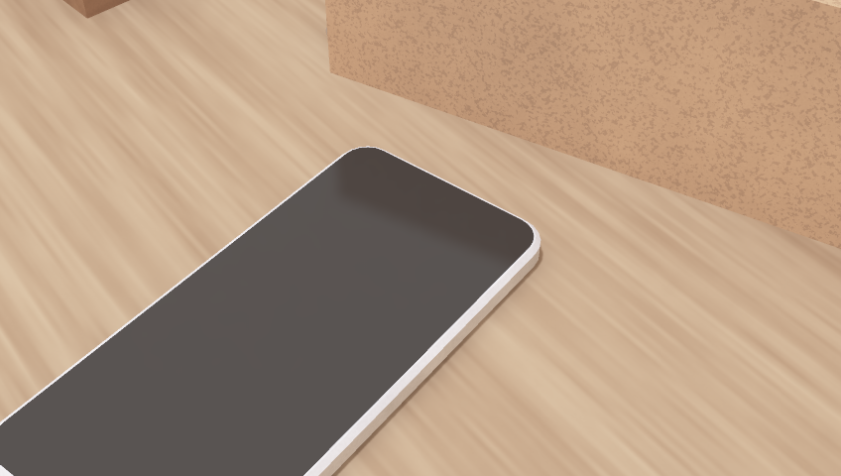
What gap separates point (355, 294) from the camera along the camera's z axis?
29.3 cm

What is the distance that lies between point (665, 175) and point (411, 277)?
0.297 ft

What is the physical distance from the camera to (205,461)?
0.255 m

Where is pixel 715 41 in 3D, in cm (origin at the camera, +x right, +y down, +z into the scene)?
(8.0, -5.4, 29.6)

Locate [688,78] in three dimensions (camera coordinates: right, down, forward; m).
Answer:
(0.076, -0.045, 0.308)

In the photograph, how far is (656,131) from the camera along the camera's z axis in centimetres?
32.5

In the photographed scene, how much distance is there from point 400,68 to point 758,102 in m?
0.119

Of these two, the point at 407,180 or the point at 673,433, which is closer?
the point at 673,433

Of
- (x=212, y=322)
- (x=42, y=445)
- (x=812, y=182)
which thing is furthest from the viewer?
(x=812, y=182)

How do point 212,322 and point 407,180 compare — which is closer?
point 212,322

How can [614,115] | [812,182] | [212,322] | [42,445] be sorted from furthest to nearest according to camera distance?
[614,115]
[812,182]
[212,322]
[42,445]

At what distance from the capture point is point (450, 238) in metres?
0.309

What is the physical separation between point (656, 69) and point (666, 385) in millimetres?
91

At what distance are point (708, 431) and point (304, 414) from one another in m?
0.100

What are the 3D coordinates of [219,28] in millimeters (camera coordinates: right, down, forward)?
(-74, -77, 400)

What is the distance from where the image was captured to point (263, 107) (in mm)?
366

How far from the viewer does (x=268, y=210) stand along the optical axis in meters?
0.329

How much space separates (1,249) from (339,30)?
0.129m

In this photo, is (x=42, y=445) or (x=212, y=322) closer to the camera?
(x=42, y=445)

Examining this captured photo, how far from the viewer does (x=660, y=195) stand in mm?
334

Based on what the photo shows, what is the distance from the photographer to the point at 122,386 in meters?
0.271

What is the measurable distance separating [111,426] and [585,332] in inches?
4.92

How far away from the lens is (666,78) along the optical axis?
312 mm
